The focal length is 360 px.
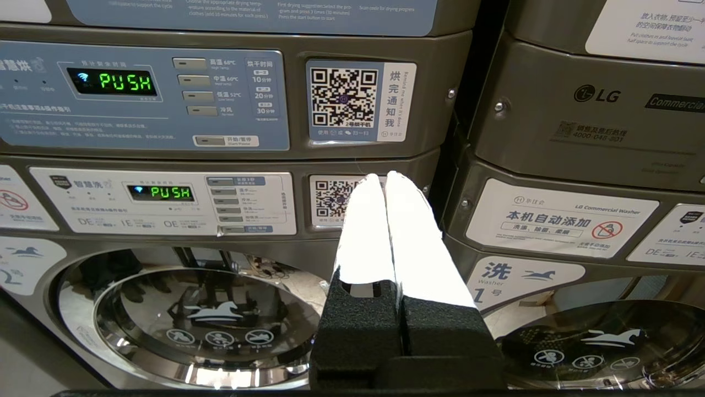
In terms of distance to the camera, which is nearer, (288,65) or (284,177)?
(288,65)

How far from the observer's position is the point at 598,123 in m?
0.334

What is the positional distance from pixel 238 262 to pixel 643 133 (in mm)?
503

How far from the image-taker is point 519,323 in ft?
1.960

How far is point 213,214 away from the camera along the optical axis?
0.429 m

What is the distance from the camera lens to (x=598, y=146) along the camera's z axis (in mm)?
351

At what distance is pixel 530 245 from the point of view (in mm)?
460

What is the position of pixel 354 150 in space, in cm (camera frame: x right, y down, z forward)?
(0.1, -5.0, 38.1)

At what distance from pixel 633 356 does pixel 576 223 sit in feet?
1.408

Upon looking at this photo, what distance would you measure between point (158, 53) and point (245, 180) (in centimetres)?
14.7

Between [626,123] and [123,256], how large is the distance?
2.040ft

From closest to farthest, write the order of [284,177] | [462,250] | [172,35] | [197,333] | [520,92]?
1. [172,35]
2. [520,92]
3. [284,177]
4. [462,250]
5. [197,333]

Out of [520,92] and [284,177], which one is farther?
[284,177]

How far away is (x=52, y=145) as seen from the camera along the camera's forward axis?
1.166 ft

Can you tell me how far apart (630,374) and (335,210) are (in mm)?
698

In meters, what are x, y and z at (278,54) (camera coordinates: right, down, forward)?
(-0.064, -0.121, 0.303)

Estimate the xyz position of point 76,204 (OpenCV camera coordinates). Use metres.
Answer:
(-0.323, 0.007, 0.413)

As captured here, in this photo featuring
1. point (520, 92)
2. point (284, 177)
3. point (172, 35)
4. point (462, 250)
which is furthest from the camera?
point (462, 250)

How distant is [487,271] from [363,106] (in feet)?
1.002

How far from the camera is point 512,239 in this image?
1.491 feet

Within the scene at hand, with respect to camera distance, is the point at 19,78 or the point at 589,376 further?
the point at 589,376

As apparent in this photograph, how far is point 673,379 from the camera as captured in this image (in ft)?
2.237

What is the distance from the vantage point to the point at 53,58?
0.296m
